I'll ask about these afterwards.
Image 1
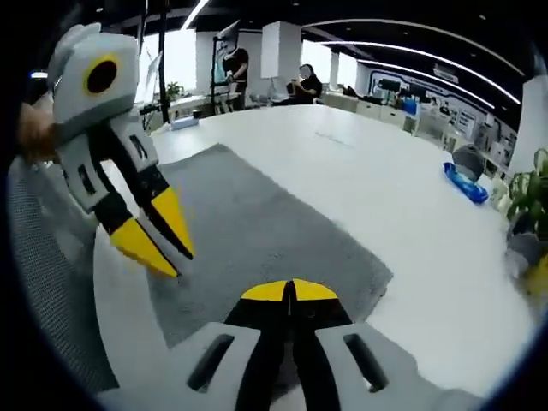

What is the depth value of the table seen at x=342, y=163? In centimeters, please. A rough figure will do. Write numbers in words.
Thirty-four centimetres

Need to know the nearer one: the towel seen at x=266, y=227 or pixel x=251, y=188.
The towel seen at x=266, y=227

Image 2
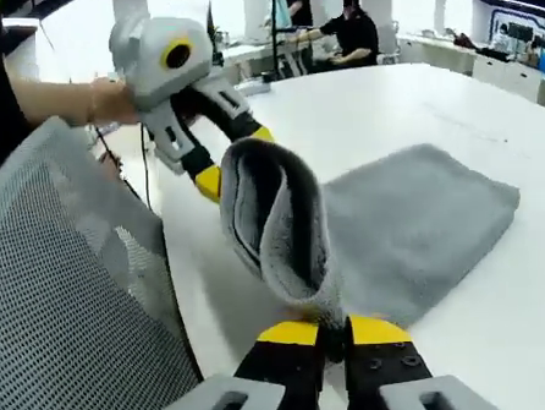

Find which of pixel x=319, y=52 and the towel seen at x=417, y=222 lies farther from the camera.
Pixel x=319, y=52

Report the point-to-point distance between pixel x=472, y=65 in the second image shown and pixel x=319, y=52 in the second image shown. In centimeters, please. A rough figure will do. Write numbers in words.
One hundred seventy-one centimetres

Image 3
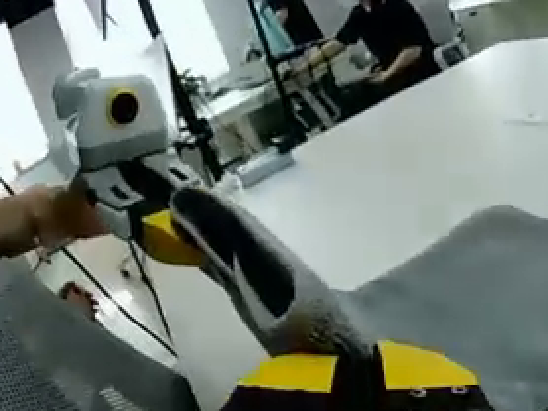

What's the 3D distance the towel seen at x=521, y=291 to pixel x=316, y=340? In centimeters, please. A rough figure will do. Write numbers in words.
Twenty-three centimetres

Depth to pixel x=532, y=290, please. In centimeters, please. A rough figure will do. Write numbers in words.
Twenty-five centimetres

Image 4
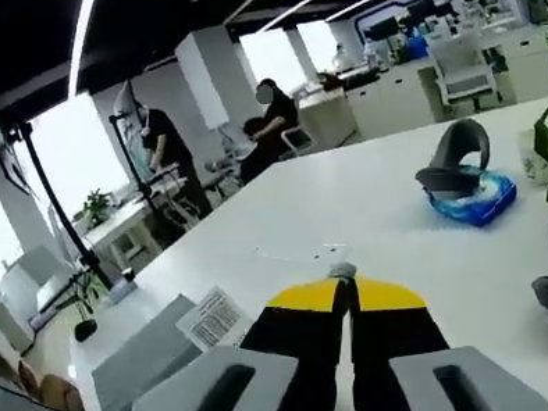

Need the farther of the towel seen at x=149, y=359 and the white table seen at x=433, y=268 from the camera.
The towel

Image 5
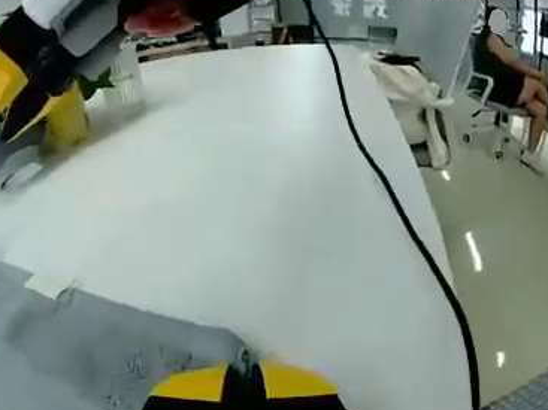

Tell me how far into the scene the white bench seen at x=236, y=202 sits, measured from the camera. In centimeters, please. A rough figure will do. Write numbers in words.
Twenty-three centimetres

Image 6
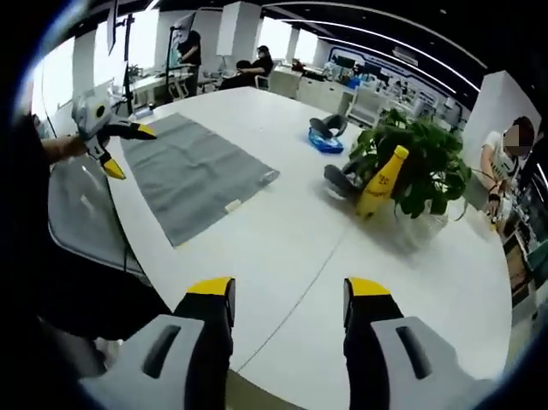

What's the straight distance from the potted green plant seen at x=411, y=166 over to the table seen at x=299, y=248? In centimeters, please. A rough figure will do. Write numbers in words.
Thirty centimetres

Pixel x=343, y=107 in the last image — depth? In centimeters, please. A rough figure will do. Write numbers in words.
Two hundred forty-seven centimetres

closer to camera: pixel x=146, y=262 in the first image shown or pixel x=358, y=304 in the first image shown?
Pixel x=146, y=262 in the first image shown

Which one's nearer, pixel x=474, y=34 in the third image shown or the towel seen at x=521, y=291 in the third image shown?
The towel seen at x=521, y=291 in the third image shown

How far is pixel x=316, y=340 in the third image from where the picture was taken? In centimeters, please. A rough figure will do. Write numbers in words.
Eleven centimetres

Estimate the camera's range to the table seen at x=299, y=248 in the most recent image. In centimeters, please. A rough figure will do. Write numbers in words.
Thirty-five centimetres

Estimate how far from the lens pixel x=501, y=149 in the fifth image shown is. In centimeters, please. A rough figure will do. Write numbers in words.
Two hundred seven centimetres

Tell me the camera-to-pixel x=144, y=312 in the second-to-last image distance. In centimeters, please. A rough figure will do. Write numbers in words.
Fifteen centimetres

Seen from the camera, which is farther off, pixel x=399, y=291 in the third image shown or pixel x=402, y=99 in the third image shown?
Pixel x=402, y=99 in the third image shown

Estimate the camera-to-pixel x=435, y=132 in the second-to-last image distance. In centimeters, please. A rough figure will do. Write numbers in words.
Eighty-two centimetres

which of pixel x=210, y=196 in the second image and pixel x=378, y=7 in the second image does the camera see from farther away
Pixel x=378, y=7 in the second image

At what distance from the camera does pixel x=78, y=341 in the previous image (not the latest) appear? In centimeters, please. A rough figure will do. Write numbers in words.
Thirteen centimetres

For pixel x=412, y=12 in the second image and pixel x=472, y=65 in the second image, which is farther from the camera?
Pixel x=412, y=12 in the second image

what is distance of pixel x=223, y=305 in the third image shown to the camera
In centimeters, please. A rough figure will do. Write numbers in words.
Forty-seven centimetres

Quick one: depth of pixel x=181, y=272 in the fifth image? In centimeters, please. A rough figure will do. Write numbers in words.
Seventeen centimetres

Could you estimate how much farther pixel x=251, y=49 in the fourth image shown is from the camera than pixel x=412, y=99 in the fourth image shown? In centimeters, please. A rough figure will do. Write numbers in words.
Two hundred eighty-one centimetres

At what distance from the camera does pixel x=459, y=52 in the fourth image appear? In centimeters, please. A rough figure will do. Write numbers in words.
One hundred ninety-one centimetres

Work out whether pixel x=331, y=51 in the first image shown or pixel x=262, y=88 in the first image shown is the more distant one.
Pixel x=331, y=51 in the first image shown

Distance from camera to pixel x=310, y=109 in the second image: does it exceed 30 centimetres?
Yep

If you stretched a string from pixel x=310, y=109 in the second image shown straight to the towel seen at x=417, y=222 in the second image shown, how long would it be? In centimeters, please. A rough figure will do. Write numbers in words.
Thirty-eight centimetres

